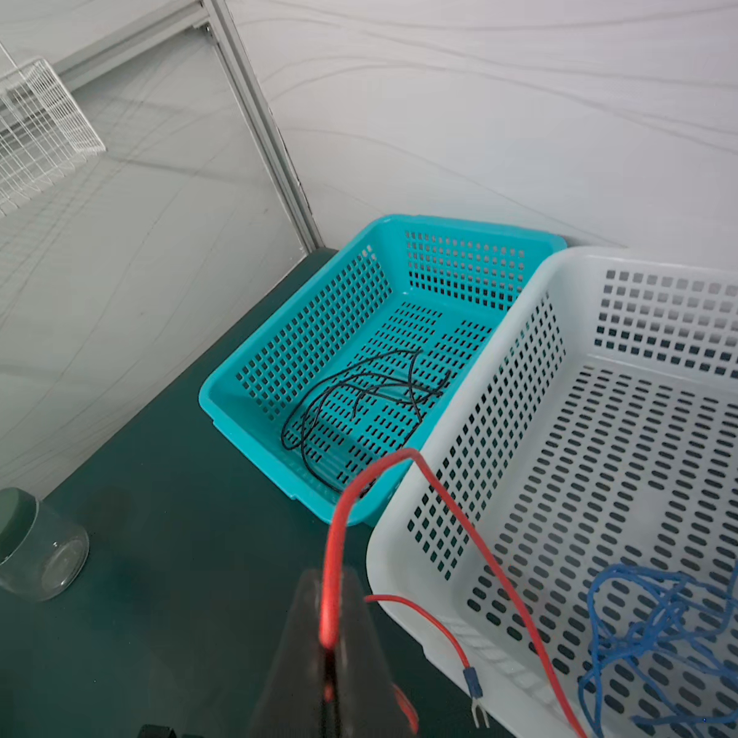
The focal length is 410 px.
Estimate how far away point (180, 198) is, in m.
0.65
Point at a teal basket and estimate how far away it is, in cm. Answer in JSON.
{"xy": [472, 229], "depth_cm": 48.2}
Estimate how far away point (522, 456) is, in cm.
37.9
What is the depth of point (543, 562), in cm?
32.4
